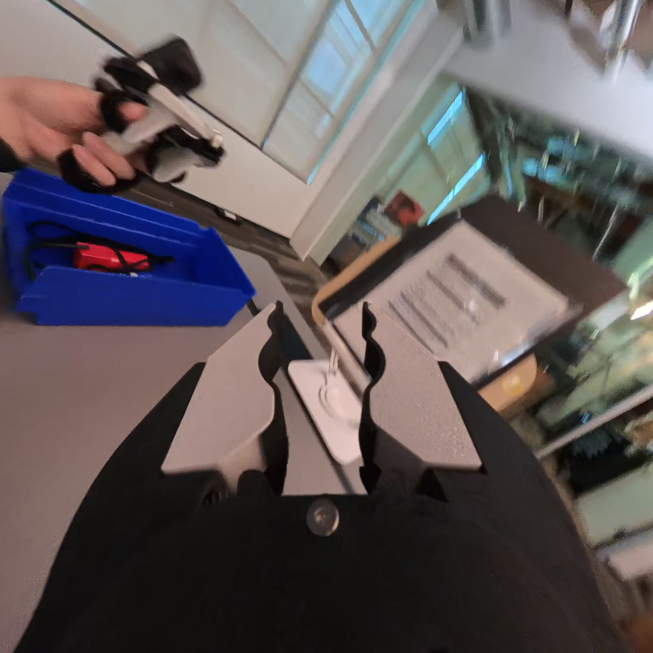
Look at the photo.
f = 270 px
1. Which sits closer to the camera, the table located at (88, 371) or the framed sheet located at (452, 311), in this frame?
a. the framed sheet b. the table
b
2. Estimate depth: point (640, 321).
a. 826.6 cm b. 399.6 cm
b
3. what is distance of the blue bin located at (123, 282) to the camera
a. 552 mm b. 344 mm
b
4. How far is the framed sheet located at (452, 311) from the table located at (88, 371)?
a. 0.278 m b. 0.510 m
b
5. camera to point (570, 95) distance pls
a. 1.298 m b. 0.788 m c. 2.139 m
c
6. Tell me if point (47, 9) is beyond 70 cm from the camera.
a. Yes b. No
a
